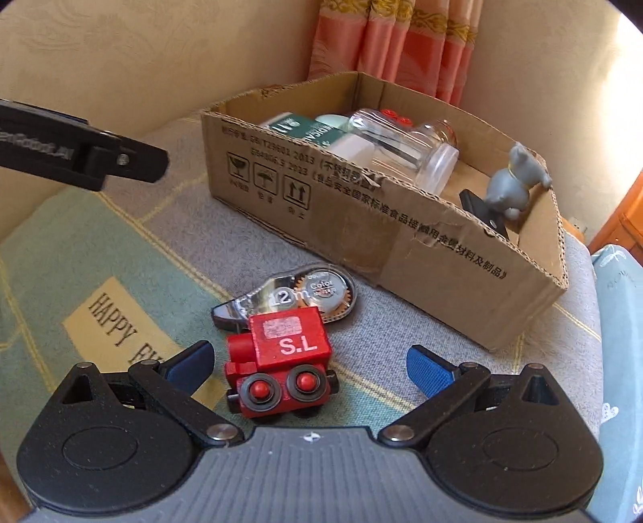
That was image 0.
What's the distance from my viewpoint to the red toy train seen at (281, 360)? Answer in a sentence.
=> The camera is separated from the red toy train seen at (281, 360) by 119 millimetres.
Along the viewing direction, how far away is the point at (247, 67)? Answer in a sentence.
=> The camera is separated from the point at (247, 67) by 385 millimetres.
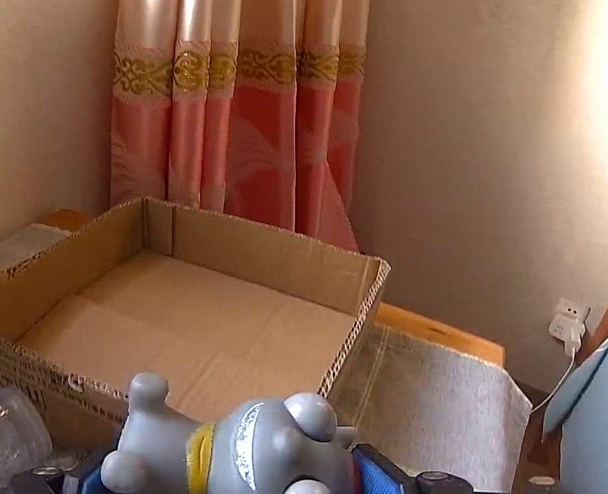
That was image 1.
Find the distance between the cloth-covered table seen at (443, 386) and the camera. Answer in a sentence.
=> The cloth-covered table seen at (443, 386) lies at roughly 399 millimetres from the camera.
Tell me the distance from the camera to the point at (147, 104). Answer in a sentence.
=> Looking through the camera, the point at (147, 104) is about 581 millimetres away.
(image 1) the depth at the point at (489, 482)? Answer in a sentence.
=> From the lens, the point at (489, 482) is about 312 millimetres away.
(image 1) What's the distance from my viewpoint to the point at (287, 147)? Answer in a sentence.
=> Looking through the camera, the point at (287, 147) is about 769 millimetres away.
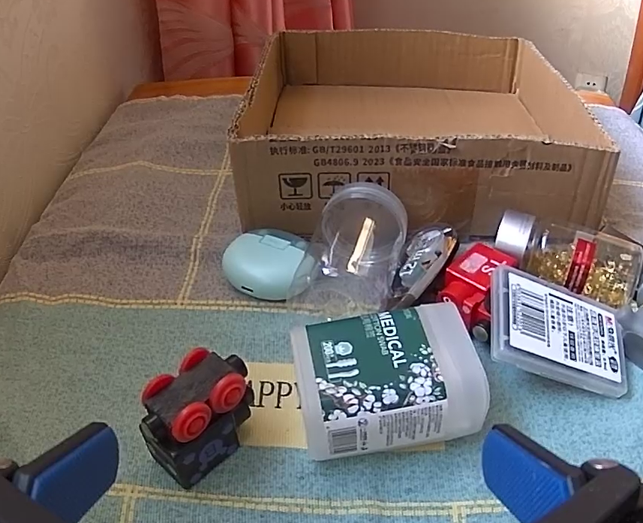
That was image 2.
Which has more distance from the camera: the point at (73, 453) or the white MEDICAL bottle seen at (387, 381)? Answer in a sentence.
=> Measured from the camera, the farther of the white MEDICAL bottle seen at (387, 381) and the point at (73, 453) is the white MEDICAL bottle seen at (387, 381).
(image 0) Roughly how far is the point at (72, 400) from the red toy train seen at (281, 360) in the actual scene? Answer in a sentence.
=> The point at (72, 400) and the red toy train seen at (281, 360) sit about 82 millimetres from each other.
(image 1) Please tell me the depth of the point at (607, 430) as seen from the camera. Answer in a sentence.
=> Seen from the camera, the point at (607, 430) lies at a depth of 704 millimetres.
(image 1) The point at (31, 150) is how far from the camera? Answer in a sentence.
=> Looking through the camera, the point at (31, 150) is about 524 millimetres away.
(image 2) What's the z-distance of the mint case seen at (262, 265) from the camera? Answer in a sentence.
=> The camera sees the mint case seen at (262, 265) at a depth of 329 millimetres.
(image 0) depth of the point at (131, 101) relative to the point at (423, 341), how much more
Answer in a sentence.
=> The front-to-back separation from the point at (423, 341) back to the point at (131, 101) is 89 millimetres.
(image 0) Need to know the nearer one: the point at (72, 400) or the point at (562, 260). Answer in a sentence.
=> For the point at (72, 400) versus the point at (562, 260), closer to the camera is the point at (72, 400).
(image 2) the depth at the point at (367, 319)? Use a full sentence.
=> The camera's distance to the point at (367, 319) comes out to 265 millimetres.
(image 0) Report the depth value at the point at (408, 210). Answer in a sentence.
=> The z-distance from the camera to the point at (408, 210) is 141 millimetres.
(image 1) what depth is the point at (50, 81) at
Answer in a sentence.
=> The point at (50, 81) has a depth from the camera of 519 millimetres.
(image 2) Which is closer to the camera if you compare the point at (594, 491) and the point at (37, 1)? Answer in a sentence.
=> Of the point at (37, 1) and the point at (594, 491), the one nearer the lens is the point at (594, 491).
